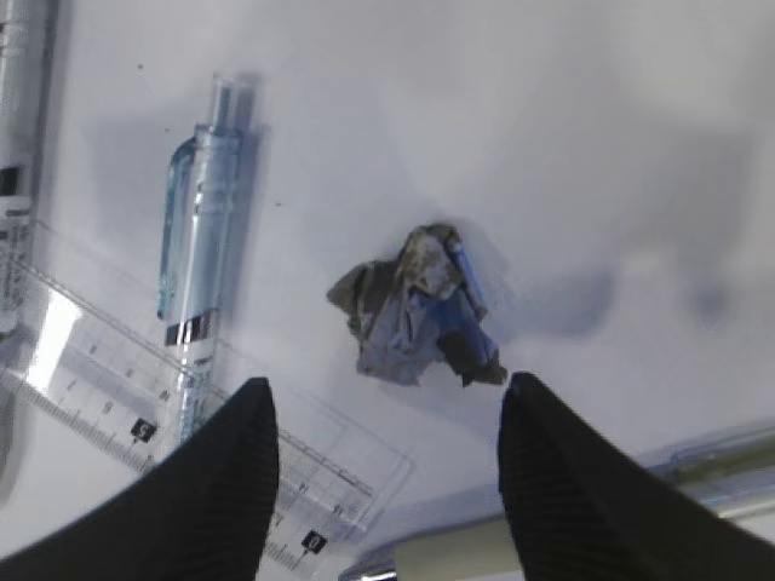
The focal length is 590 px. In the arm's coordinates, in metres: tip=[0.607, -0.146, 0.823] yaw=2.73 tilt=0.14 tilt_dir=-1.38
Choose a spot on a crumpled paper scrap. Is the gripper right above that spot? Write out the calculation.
Crumpled paper scrap: pixel (417, 306)
Where the gripper would land: (386, 369)
Error right in the image ≈ 0.006 m
Error up in the image ≈ 0.013 m
Image right, in the arm's axes = (cos(yaw), sin(yaw)) = (cos(2.73), sin(2.73)) = (-0.916, 0.400)
Image up, in the arm's axes = (-sin(yaw), cos(yaw)) = (-0.400, -0.916)
Move = error right × image right + error up × image up = 0.006 × (-0.916, 0.400) + 0.013 × (-0.400, -0.916) = (-0.011, -0.010) m
New position = tip + move = (0.607, -0.146) + (-0.011, -0.010) = (0.596, -0.156) m
Distance to move = √((-0.011)² + (-0.010)²) = 0.015 m
Lined up (within 0.02 m)? 0.015 < 0.02, so yes
